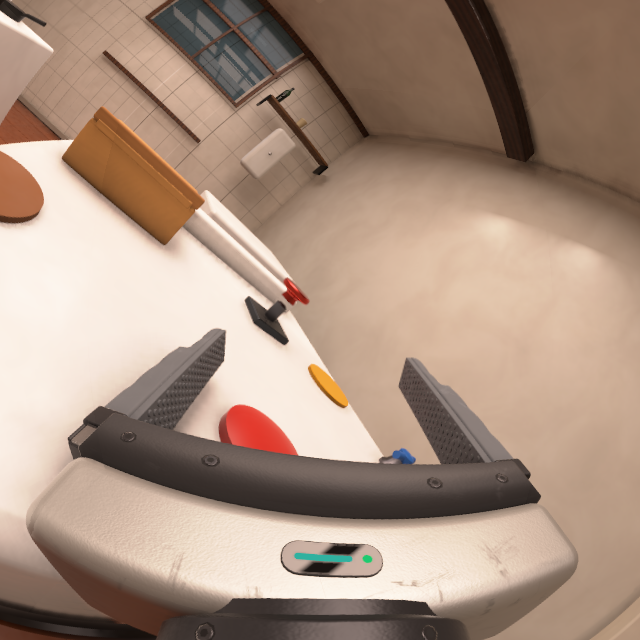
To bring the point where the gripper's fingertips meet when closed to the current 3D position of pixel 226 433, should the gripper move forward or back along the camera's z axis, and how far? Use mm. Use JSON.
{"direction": "back", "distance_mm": 43}

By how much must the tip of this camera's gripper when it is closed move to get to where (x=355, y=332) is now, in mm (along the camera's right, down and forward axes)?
(228, 51, 1655)

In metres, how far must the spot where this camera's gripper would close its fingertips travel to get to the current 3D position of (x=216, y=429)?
0.082

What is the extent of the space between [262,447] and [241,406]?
0.125ft

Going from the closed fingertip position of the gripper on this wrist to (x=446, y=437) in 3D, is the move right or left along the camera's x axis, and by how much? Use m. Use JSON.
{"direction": "right", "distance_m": 0.065}

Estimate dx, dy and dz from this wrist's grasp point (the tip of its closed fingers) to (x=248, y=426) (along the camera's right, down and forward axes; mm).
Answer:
(-43, 41, -27)

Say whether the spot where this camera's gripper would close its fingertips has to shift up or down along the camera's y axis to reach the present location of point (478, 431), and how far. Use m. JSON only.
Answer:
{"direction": "down", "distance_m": 0.022}

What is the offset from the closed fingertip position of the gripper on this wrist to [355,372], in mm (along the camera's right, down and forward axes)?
(211, 278, 1495)

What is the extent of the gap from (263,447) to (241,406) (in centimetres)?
3.8

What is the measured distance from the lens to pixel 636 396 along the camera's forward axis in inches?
28.05

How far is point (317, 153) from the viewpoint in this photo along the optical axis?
3082 mm

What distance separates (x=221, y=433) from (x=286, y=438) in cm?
5.8

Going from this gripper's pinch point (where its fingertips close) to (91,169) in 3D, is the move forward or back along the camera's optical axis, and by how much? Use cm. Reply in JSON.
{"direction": "forward", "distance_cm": 2.5}

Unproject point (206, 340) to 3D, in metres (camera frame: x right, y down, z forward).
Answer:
(-0.069, 0.013, 0.172)

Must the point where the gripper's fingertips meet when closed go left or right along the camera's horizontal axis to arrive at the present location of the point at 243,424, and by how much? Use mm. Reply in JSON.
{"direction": "left", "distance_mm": 45}

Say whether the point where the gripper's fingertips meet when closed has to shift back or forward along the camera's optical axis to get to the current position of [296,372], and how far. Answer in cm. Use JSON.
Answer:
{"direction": "forward", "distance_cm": 19.2}

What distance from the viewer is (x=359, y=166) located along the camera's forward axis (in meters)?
3.088

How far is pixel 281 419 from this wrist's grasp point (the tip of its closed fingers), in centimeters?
8.3

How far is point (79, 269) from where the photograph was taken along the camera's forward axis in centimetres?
15.2

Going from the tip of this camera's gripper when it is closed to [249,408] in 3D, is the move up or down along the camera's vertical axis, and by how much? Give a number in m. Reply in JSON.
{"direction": "down", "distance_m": 0.036}
